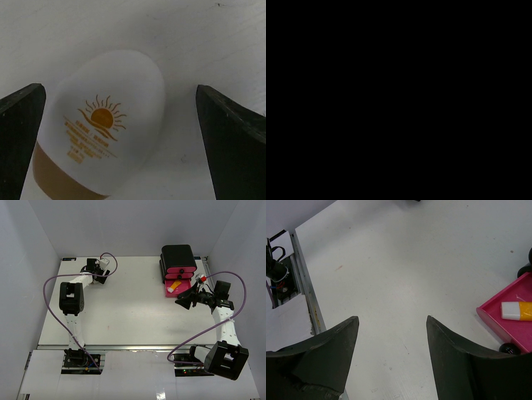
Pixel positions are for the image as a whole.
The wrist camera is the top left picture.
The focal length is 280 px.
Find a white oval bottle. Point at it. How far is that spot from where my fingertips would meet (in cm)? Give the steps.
Where the fingertips would meet: pixel (119, 92), depth ≈ 14.9 cm
White oval bottle: pixel (109, 100), depth ≈ 14.4 cm
Ahead = object depth - fingertip depth = 14.4 - 14.9 = -0.5 cm
Right of the fingertips ≈ -0.5 cm
Down from the fingertips ≈ 0.4 cm
Straight-line distance = √(ahead² + right² + down²) = √((-0.5)² + (-0.5)² + 0.4²) = 0.8 cm
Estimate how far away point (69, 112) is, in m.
0.150
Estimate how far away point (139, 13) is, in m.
0.155
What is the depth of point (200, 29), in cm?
14.8
